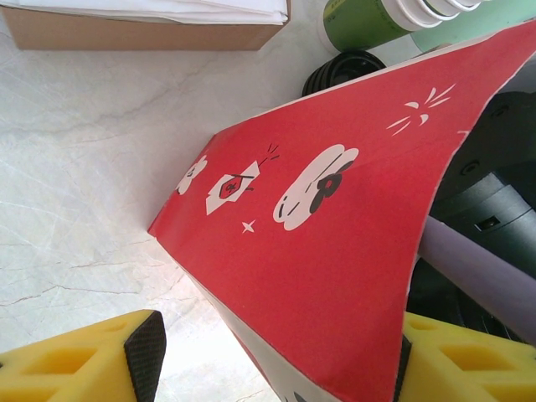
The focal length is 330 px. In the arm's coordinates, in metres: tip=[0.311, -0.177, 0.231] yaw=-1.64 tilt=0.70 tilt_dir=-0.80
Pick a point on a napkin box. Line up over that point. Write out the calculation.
Napkin box: at (36, 29)
Where the gripper would land: (140, 254)
Error right in the image ~ -0.074 m
Error up in the image ~ 0.155 m
Image right, in the arm's axes = (cos(yaw), sin(yaw)) = (cos(-1.64), sin(-1.64)) = (-0.069, -0.998)
Image up, in the arm's axes = (-sin(yaw), cos(yaw)) = (0.998, -0.069)
Move = error right * image right + error up * image up = -0.074 * (-0.069, -0.998) + 0.155 * (0.998, -0.069) = (0.160, 0.063) m
Target = tip + move = (0.311, -0.177) + (0.160, 0.063) = (0.471, -0.114) m
Length of the move = sqrt(0.160**2 + 0.063**2) = 0.172 m
Already lined up (within 0.02 m)? 0.172 >= 0.02, so no
